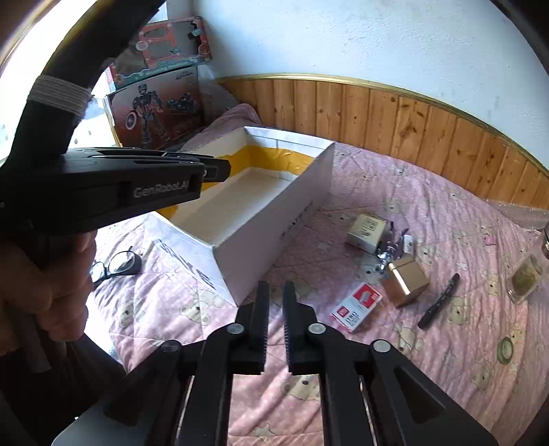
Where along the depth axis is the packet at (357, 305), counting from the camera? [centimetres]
approximately 24.4 centimetres
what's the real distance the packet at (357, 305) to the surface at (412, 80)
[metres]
approximately 0.599 metres
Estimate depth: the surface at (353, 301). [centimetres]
approximately 25.0 centimetres
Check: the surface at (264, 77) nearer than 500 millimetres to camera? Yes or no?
no
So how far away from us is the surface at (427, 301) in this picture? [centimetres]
approximately 24.5 centimetres
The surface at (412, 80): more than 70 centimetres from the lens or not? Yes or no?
no
